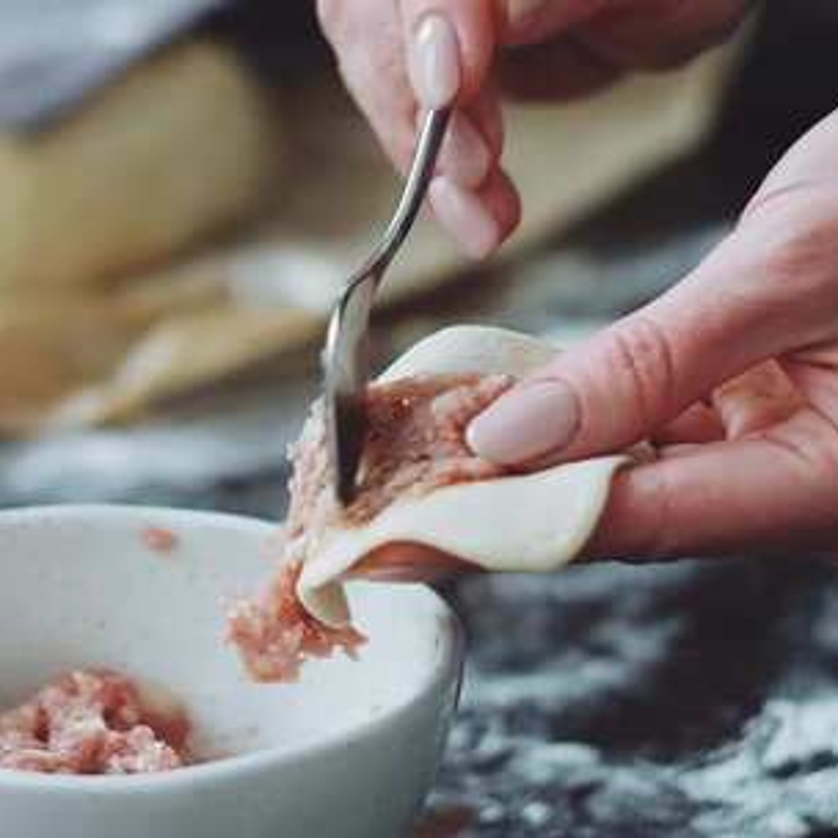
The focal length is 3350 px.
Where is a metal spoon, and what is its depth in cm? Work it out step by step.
Pixel: (356, 321)
Opposite edges: (340, 503), (431, 111)
Apparent span = √((431 − 340)² + (503 − 111)²) = 402 px
Real span ≈ 6.6 cm
Distance from the camera = focal length × real span / apparent span = 3350 × 6.6 / 402 = 55.0 cm
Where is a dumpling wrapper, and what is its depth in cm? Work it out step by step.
Pixel: (478, 505)
Opposite edges: (318, 618), (555, 351)
Apparent span = √((555 − 318)² + (618 − 351)²) = 357 px
Real span ≈ 5.6 cm
Distance from the camera = focal length × real span / apparent span = 3350 × 5.6 / 357 = 52.5 cm
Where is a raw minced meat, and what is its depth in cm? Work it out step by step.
Pixel: (384, 478)
Opposite edges: (243, 660), (456, 376)
Apparent span = √((456 − 243)² + (660 − 376)²) = 355 px
Real span ≈ 5.9 cm
Distance from the camera = focal length × real span / apparent span = 3350 × 5.9 / 355 = 55.7 cm
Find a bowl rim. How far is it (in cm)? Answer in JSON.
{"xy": [81, 781], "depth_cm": 50.7}
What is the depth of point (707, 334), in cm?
54.4
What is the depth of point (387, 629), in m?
0.572
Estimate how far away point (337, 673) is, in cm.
59.0
